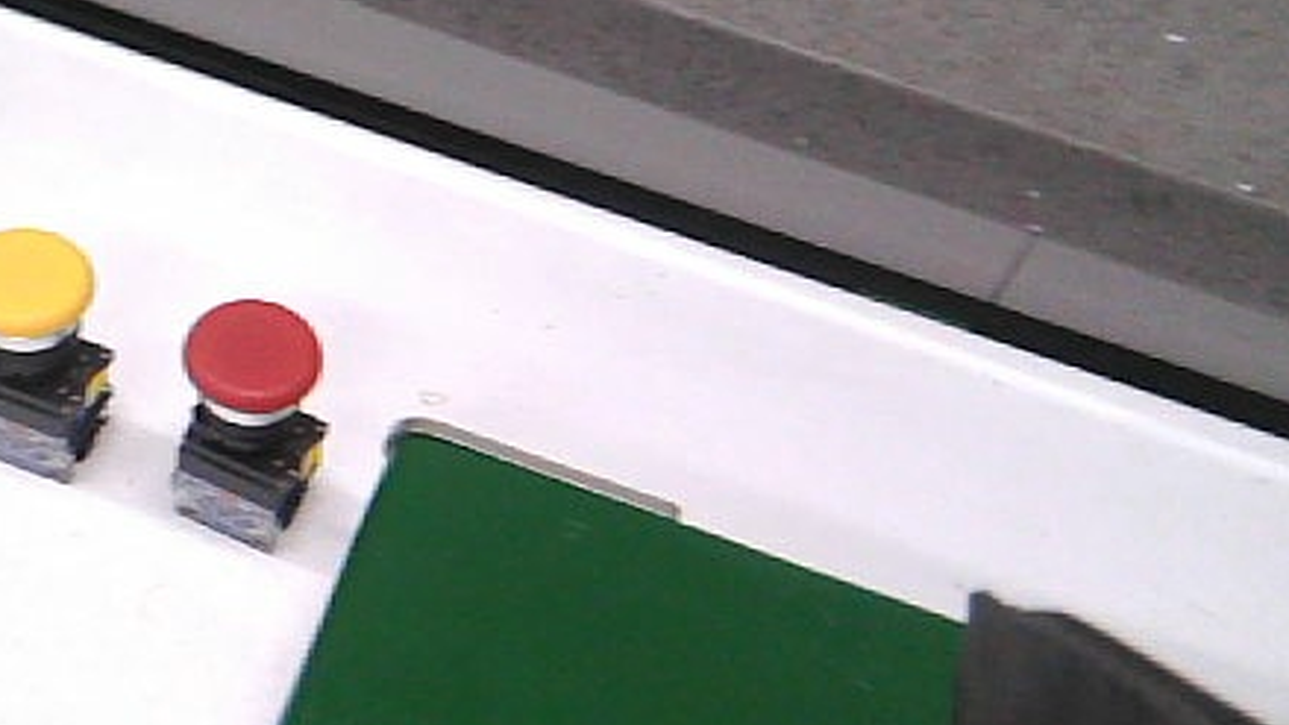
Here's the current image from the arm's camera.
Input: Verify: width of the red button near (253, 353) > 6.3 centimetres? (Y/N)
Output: N
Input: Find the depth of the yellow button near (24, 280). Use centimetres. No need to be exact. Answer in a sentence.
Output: The yellow button near (24, 280) sits about 40 centimetres away.
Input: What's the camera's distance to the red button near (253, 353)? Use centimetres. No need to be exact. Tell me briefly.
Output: 39 centimetres, roughly.
